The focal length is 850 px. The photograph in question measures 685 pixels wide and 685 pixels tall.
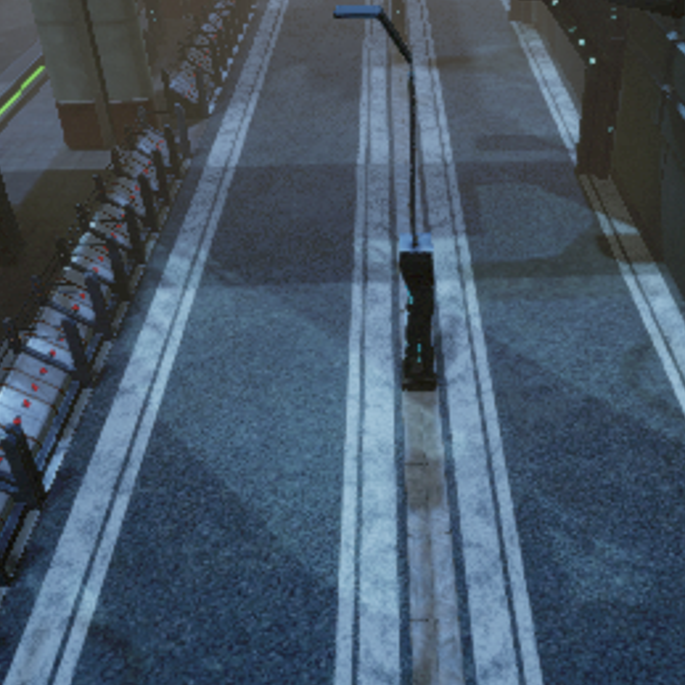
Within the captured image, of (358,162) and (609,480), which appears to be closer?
(609,480)

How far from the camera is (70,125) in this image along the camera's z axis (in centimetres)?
2055

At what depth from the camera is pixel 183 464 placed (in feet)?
39.8

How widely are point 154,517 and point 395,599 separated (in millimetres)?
3389

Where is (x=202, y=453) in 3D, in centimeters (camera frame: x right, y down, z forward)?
(-190, 155, 1227)

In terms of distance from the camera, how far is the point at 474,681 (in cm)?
913

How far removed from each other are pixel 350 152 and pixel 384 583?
12.5 meters

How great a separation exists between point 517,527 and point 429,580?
1.39 metres

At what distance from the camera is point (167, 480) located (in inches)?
469

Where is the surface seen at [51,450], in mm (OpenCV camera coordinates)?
(-3954, 1486, 12361)

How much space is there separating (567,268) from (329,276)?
4477 millimetres

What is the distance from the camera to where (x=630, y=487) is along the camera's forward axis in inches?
437

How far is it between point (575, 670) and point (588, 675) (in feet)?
0.49

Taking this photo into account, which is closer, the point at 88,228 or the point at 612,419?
the point at 612,419

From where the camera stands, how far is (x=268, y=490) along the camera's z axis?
11598 millimetres

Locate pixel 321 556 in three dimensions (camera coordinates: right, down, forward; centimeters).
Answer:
(-21, 263, 1063)

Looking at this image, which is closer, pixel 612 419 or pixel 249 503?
pixel 249 503

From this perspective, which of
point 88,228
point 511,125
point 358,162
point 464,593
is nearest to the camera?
point 464,593

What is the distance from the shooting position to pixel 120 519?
449 inches

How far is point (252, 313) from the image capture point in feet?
49.2

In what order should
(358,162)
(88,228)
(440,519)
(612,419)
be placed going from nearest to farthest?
(440,519), (612,419), (88,228), (358,162)

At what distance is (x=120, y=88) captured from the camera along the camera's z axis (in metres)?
20.0

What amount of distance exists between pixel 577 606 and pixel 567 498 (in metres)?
1.69
